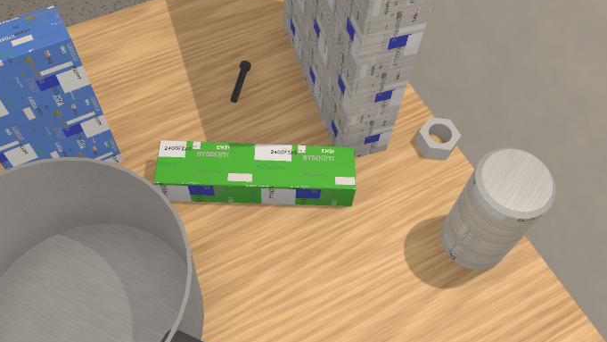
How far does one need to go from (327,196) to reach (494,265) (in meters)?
0.17

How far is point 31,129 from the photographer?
1.648 feet

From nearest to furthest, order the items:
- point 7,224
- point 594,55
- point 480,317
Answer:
point 7,224, point 480,317, point 594,55

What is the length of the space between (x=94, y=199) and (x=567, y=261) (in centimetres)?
71.4

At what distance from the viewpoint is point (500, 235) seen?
1.596 ft

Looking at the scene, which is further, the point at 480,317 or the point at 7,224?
the point at 480,317

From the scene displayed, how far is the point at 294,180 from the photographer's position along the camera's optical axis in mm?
558

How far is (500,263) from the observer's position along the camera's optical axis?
565 mm

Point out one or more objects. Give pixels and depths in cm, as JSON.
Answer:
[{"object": "can", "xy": [496, 207], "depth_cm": 46.0}, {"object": "nut", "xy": [439, 129], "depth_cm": 62.9}, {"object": "box", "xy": [25, 90], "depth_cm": 46.6}]

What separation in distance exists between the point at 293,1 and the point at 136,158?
0.23 metres

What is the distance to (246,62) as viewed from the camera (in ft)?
2.16

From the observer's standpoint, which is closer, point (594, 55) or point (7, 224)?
point (7, 224)

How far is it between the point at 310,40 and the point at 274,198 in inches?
6.52

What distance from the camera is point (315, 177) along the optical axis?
0.56 meters

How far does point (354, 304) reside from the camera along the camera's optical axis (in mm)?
538

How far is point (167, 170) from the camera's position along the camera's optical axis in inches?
21.95

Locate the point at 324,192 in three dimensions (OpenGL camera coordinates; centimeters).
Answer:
(2.1, -2.0, -56.3)

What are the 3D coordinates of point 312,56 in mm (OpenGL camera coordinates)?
(9, 118, -612)
